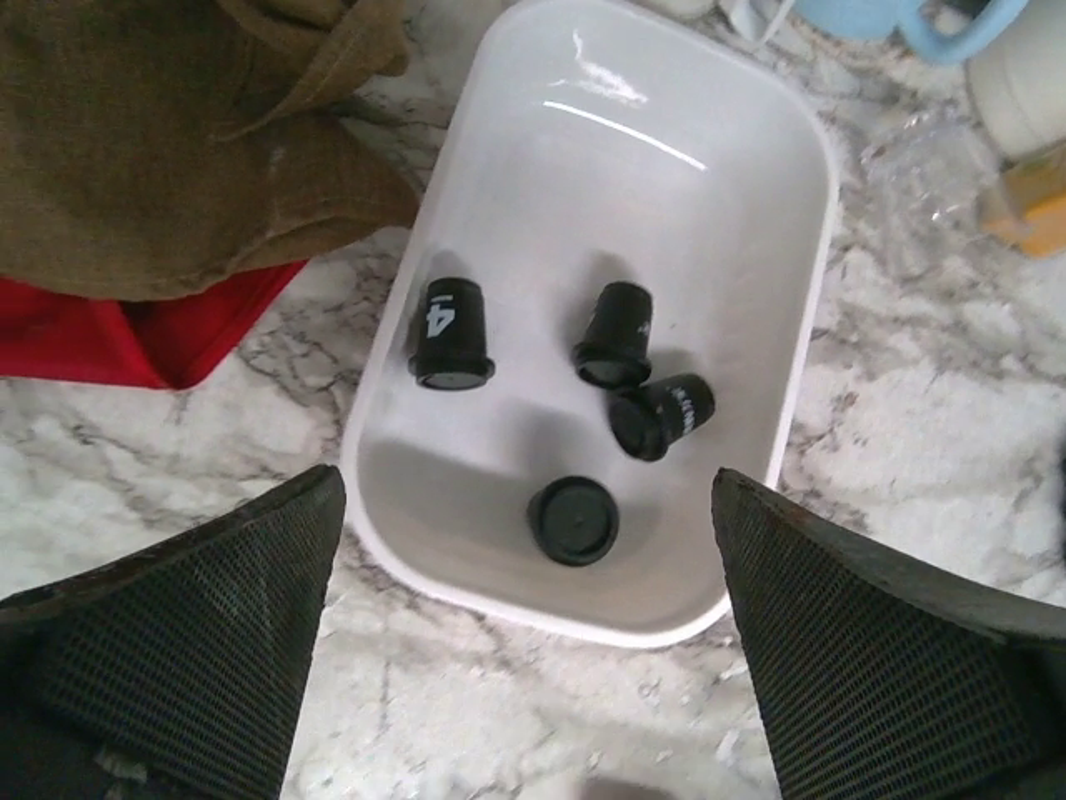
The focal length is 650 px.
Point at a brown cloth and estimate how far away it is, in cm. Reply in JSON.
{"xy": [175, 159], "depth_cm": 26.0}
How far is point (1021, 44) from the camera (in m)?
0.35
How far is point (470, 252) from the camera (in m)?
0.30
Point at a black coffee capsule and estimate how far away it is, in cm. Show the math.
Pixel: (450, 362)
Edges: (451, 277), (451, 389)
Apparent size = 389 - 277 = 112 px
Actual size ≈ 4.7 cm
Depth = focal length * actual size / apparent size = 650 * 4.7 / 112 = 27.3 cm
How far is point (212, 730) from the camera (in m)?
0.09
